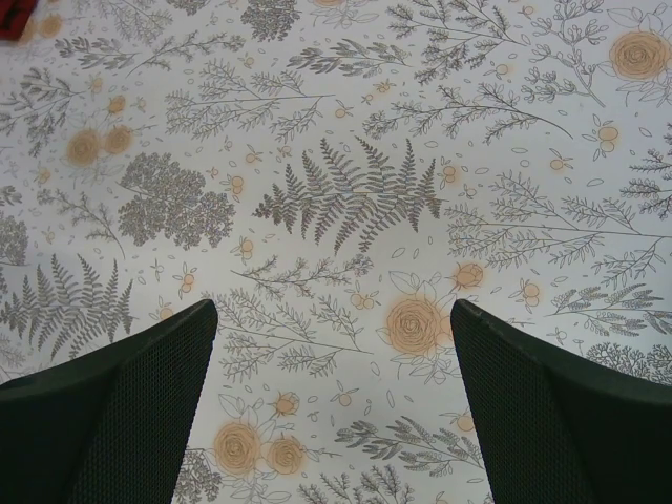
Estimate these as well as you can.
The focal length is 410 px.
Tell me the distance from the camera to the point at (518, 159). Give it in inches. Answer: Approx. 12.4 inches
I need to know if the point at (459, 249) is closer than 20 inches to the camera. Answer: Yep
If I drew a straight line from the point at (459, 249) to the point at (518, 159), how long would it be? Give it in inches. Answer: Approx. 3.3 inches
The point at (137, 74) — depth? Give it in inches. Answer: Approx. 16.2 inches
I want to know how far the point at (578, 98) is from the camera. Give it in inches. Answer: Approx. 12.3 inches
